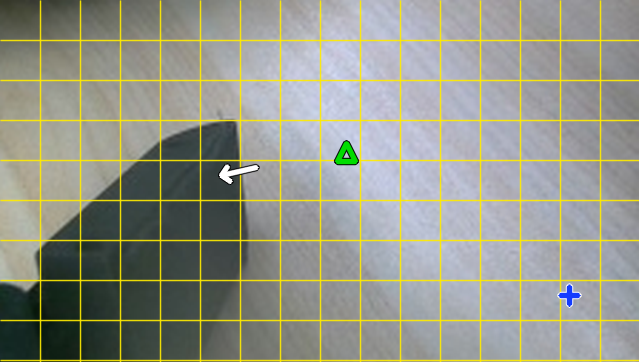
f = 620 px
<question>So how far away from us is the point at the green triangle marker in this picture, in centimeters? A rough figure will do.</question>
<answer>11</answer>
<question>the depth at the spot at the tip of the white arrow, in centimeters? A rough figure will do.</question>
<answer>8</answer>
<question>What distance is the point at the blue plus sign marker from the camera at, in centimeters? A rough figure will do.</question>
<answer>10</answer>
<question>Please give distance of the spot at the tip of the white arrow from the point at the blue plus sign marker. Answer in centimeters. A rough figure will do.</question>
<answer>6</answer>
